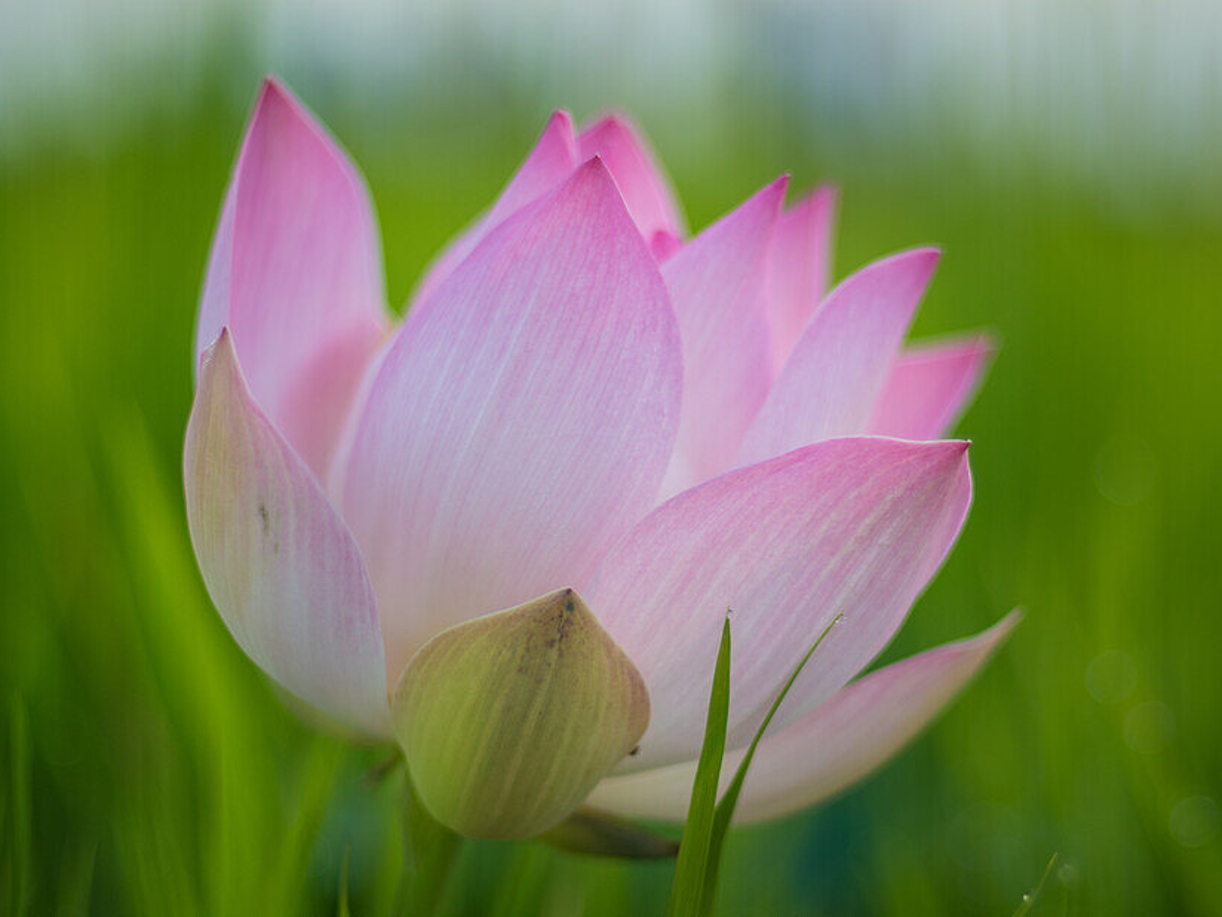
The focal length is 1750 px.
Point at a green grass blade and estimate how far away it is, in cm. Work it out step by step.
Location: (745, 769)
Opposite edges: (699, 913), (835, 616)
Size in pixels = sqrt((835 - 699)**2 + (913 - 616)**2) = 327 px
True size ~ 6.0 cm
Depth = focal length * true size / size in pixels = 1750 * 6.0 / 327 = 32.1 cm
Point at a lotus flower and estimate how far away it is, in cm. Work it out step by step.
Location: (577, 478)
Opposite edges: (197, 355), (1007, 622)
Size in pixels = sqrt((1007 - 197)**2 + (622 - 355)**2) = 853 px
True size ~ 16.0 cm
Depth = focal length * true size / size in pixels = 1750 * 16.0 / 853 = 32.8 cm
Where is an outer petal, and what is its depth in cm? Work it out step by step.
Location: (518, 414)
Opposite edges: (390, 669), (620, 205)
Size in pixels = sqrt((620 - 390)**2 + (669 - 205)**2) = 518 px
True size ~ 9.6 cm
Depth = focal length * true size / size in pixels = 1750 * 9.6 / 518 = 32.4 cm
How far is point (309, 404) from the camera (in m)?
0.379
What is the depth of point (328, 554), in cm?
31.1
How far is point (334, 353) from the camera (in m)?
0.385
